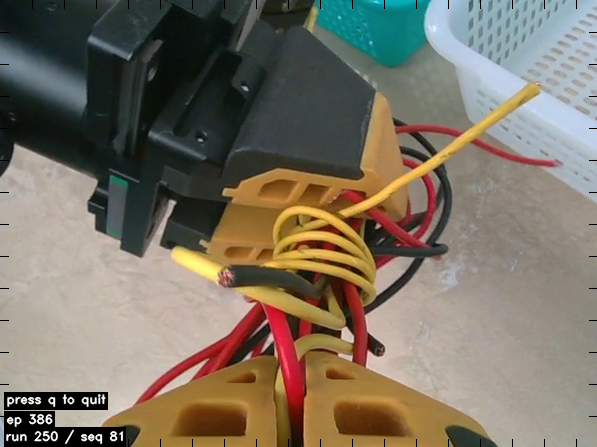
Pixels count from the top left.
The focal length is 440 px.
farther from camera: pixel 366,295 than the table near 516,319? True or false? false
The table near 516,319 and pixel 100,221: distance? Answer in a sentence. The segment joining the table near 516,319 and pixel 100,221 has a length of 26.4 cm.
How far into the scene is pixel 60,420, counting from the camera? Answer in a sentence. Seen from the camera, pixel 60,420 lies at a depth of 31.7 cm.
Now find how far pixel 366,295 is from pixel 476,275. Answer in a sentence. The segment joining pixel 476,275 and pixel 366,295 has a length of 21.3 cm.
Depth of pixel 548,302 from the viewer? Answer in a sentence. Along the camera's viewing axis, pixel 548,302 is 29.5 cm out.
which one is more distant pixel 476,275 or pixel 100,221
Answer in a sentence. As for pixel 476,275 and pixel 100,221, the farther away is pixel 476,275.
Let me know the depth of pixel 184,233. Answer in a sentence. The photo places pixel 184,233 at a depth of 14.9 cm.
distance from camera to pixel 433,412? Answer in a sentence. In camera coordinates, pixel 433,412 has a depth of 6.9 cm.
